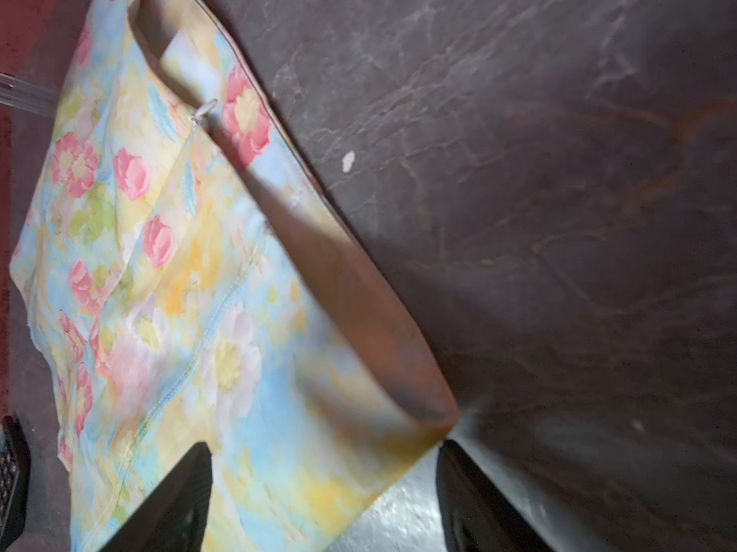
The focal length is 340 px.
Horizontally, the cloth seen at 222,326 is offset from the gripper to the left.
From the look of it, the cloth seen at 222,326 is 15.2 cm from the camera.
